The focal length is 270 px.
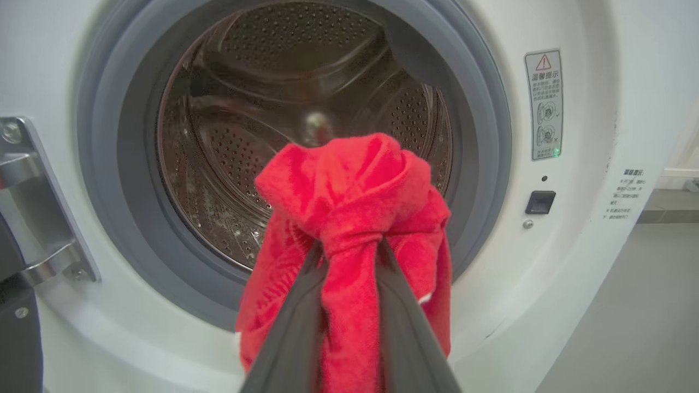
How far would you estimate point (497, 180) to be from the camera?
0.22m

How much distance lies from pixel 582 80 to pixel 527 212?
0.362ft

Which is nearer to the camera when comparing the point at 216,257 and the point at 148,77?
the point at 148,77

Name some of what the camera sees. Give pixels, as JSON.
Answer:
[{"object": "bunched fabric", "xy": [350, 185]}, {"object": "metal door hinge", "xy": [37, 207]}]

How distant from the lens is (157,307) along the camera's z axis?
0.832ft

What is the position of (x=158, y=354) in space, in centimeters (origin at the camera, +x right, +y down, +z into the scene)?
(-20.2, 15.3, 27.4)

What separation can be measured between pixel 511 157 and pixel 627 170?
0.312 feet

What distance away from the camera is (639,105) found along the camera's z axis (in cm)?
18.1

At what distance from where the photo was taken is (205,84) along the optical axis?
48.7 cm

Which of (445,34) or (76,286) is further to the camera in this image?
(76,286)

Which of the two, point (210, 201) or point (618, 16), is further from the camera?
point (210, 201)

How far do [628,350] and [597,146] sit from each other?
2.496ft

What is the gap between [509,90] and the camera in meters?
0.19

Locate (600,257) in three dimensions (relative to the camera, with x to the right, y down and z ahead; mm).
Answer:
(242, 46, 247)

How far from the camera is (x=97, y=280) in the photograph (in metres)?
0.23

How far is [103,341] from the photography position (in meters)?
0.25

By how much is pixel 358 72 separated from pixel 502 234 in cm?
39.7

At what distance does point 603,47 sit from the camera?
0.17 m
